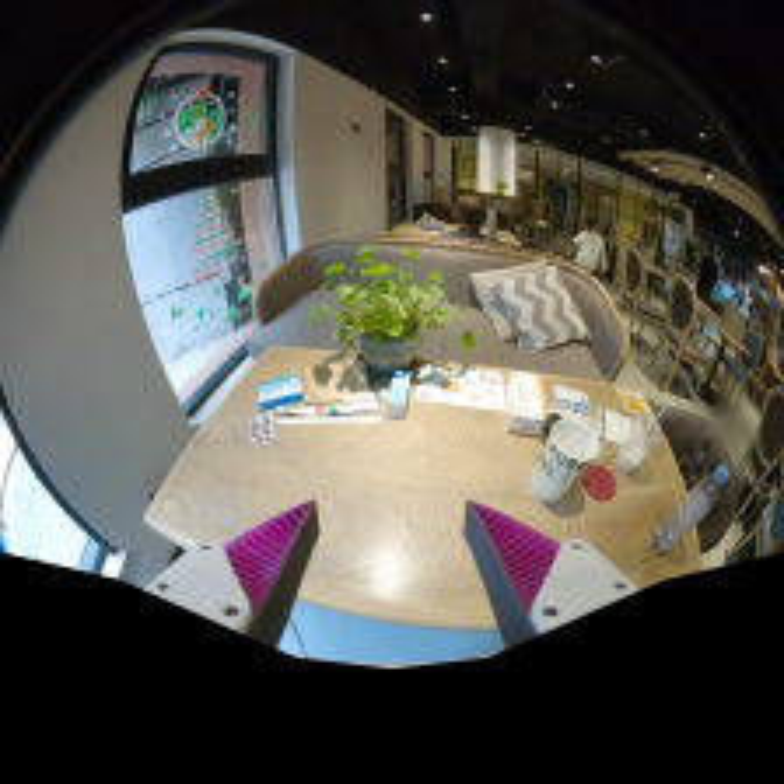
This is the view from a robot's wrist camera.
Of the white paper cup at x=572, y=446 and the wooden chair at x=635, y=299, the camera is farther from the wooden chair.
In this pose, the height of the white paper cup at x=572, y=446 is 0.130 meters.
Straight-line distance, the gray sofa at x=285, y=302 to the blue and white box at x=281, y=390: 1.070 meters.
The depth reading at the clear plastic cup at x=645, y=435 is 0.443 meters.
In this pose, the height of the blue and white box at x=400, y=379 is 0.041 meters.
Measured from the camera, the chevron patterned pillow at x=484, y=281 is 1.418 meters away.
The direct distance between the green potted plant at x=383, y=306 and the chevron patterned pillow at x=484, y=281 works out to 0.984 meters.
